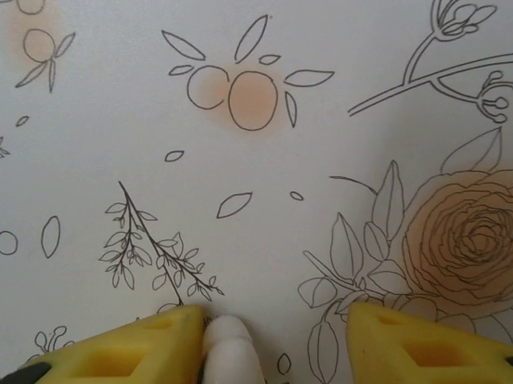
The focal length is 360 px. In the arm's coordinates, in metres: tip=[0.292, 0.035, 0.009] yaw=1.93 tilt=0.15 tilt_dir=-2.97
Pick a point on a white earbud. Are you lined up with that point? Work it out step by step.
White earbud: at (232, 364)
Spot straight below the gripper: (275, 319)
Offset right in the picture ≈ -0.010 m
Offset up in the picture ≈ 0.004 m
Picture right, in the arm's axes = (cos(yaw), sin(yaw)) = (cos(1.93), sin(1.93)) = (-0.352, 0.936)
Picture up, in the arm's axes = (-sin(yaw), cos(yaw)) = (-0.936, -0.352)
Move = offset right · picture right + offset up · picture up = -0.010 · (-0.352, 0.936) + 0.004 · (-0.936, -0.352) = (0.000, -0.011) m
Goal = tip + move = (0.292, 0.035) + (0.000, -0.011) = (0.292, 0.024) m
Length of the move = √(0.000² + (-0.011)²) = 0.011 m
Lined up (within 0.02 m)? 0.011 < 0.02, so yes
